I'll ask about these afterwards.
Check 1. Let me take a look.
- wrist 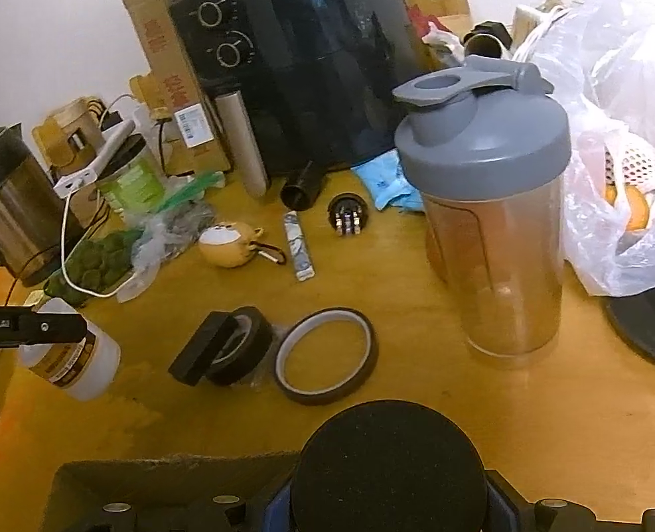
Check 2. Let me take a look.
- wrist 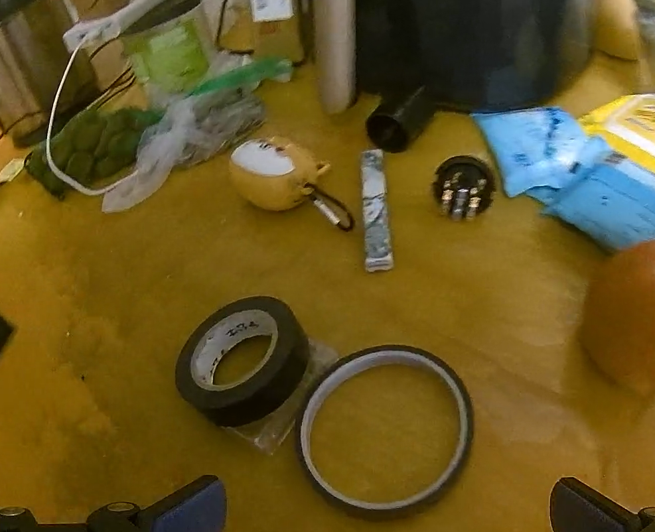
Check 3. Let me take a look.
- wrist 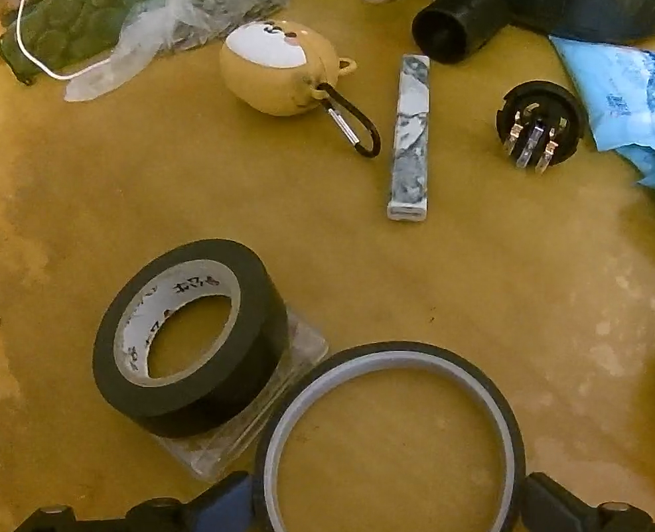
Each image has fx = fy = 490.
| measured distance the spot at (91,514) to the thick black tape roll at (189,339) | 0.079 m |
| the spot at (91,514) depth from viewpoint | 0.156 m |
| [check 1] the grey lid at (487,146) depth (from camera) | 0.215 m |
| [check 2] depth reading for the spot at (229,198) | 0.383 m |
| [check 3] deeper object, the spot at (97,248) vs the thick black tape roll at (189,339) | the spot at (97,248) |
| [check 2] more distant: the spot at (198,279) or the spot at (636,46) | the spot at (636,46) |
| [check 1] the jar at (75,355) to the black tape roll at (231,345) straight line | 0.143 m |
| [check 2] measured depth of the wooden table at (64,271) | 0.374 m |
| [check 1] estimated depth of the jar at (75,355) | 0.290 m |
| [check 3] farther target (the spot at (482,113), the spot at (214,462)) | the spot at (482,113) |
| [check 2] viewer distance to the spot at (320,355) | 0.262 m |
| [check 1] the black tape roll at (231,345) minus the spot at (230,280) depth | -0.119 m |
